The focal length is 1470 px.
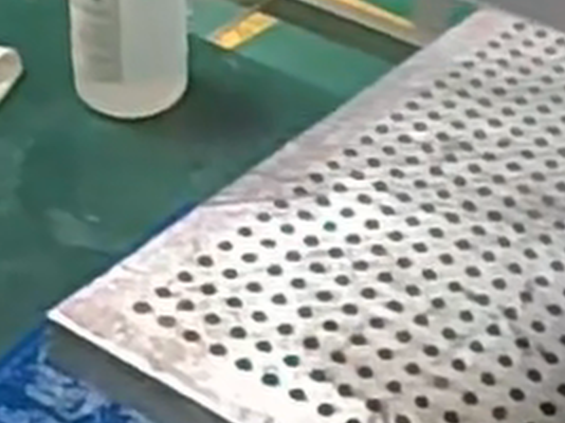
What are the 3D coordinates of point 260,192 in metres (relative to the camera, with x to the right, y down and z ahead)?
(-0.007, -0.007, 0.506)

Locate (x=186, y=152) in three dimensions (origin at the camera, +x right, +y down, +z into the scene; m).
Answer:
(-0.060, -0.037, 0.933)

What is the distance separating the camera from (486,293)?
467 mm

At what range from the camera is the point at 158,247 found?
0.482m

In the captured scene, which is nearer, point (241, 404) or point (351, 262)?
point (241, 404)

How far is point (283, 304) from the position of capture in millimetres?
461

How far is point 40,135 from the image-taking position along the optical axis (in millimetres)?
934

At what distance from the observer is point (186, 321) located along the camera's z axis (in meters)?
0.453

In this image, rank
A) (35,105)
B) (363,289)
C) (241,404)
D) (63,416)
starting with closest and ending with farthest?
1. (241,404)
2. (363,289)
3. (63,416)
4. (35,105)

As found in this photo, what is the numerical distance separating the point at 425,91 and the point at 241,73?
432 mm

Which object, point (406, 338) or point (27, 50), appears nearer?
point (406, 338)

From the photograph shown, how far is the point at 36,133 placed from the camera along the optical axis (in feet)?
3.065

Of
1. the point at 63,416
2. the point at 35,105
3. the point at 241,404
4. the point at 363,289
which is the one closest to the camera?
the point at 241,404

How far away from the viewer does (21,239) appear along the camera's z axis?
0.847 metres

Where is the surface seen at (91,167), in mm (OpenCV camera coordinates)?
(-118, -27, 914)

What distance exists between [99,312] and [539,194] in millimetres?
160

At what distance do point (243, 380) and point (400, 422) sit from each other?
0.156ft

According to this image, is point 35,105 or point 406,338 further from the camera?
point 35,105

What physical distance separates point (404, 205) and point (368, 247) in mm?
27

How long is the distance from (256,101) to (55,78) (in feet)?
0.439

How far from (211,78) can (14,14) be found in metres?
0.162

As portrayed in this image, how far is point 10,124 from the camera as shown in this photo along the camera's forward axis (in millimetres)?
938

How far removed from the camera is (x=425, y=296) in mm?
466
